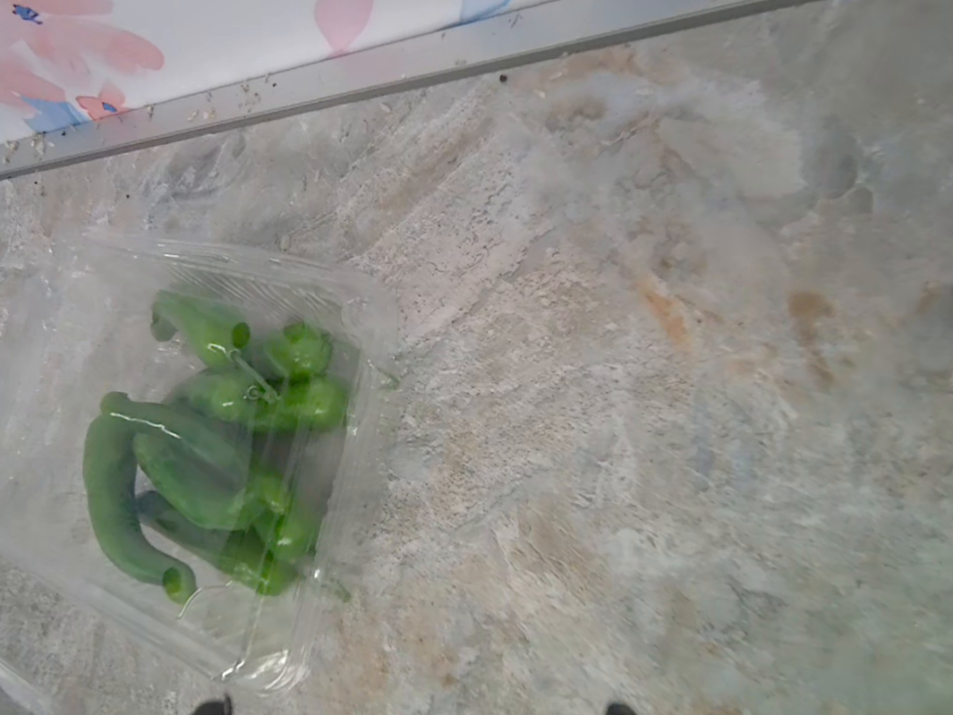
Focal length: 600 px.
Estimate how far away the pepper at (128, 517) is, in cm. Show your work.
True span ≈ 7.3 cm
Edge pixels: (90, 424), (156, 584)
Span in the image = √((156 - 90)² + (584 - 424)²) = 173 px
Depth = focal length × true span / span in the image = 600 × 7.3 / 173 = 25.3 cm
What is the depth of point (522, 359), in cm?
23.5
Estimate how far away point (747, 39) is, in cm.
22.1
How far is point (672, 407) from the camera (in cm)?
21.1
